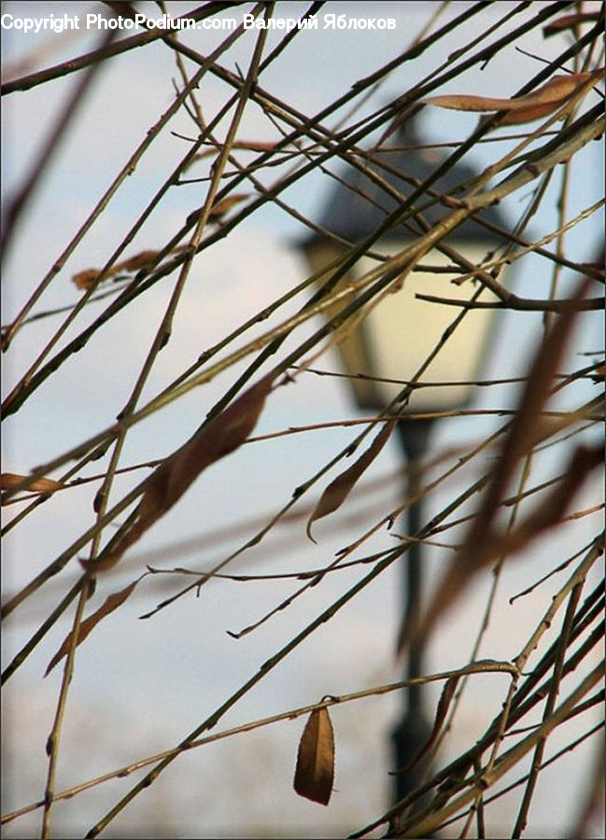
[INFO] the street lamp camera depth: 414 cm
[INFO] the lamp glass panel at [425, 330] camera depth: 414 cm
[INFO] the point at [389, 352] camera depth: 415 cm
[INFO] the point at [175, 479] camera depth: 181 cm
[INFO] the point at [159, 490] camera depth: 183 cm
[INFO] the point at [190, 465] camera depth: 181 cm
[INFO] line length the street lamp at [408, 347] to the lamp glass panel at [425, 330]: 5 cm
